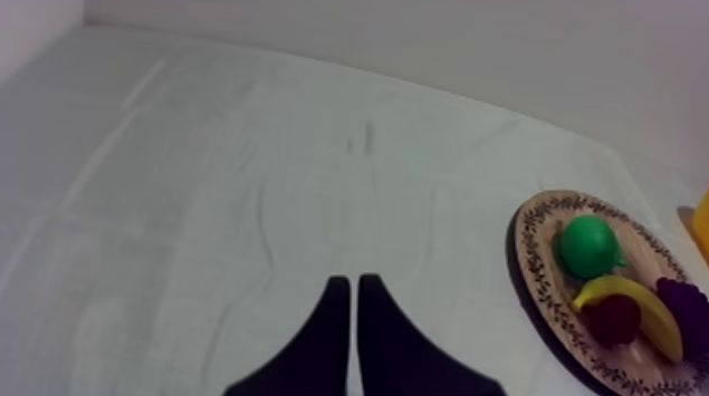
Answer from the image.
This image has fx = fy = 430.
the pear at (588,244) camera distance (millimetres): 395
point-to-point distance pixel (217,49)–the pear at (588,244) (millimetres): 563
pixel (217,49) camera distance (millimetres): 602
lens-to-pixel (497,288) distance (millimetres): 386
